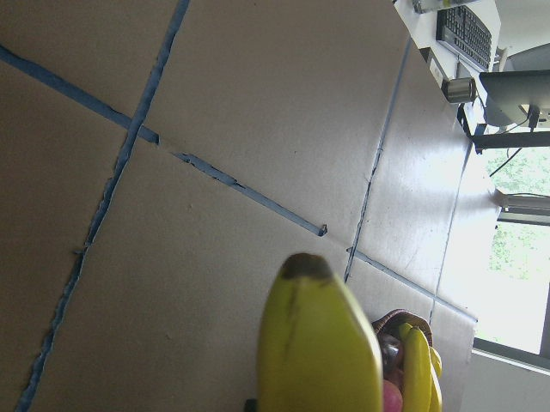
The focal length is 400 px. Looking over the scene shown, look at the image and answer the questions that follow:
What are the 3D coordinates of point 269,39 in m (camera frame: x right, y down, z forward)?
(-0.007, -0.189, 0.445)

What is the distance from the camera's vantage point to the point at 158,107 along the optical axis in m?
0.352

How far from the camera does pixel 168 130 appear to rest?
36.1cm

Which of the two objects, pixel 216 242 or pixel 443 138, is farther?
pixel 443 138

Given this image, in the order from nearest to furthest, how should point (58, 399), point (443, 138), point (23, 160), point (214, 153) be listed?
1. point (23, 160)
2. point (58, 399)
3. point (214, 153)
4. point (443, 138)

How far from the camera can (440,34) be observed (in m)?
1.032

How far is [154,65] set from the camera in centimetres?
34.6

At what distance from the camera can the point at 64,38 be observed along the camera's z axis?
29.0 centimetres

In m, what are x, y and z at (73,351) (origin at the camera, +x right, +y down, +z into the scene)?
(-0.159, 0.113, 0.315)

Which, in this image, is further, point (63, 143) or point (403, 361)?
point (403, 361)

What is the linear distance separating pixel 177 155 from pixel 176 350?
0.188m

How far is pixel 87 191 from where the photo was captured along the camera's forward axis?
31.3cm

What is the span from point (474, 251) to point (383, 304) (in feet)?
1.780

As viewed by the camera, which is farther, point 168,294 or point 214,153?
point 214,153

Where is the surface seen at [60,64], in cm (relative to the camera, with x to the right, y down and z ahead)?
(-15.6, -10.5, 29.0)

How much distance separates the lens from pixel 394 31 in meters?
0.657

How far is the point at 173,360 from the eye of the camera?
15.24 inches

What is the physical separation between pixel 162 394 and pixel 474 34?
1.305 meters

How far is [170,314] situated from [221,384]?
0.115m

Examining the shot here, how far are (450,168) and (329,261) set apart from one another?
497mm

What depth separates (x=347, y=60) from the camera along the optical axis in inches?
22.21

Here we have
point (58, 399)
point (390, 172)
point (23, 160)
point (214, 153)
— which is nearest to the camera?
point (23, 160)

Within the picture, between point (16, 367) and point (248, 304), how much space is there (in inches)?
9.14
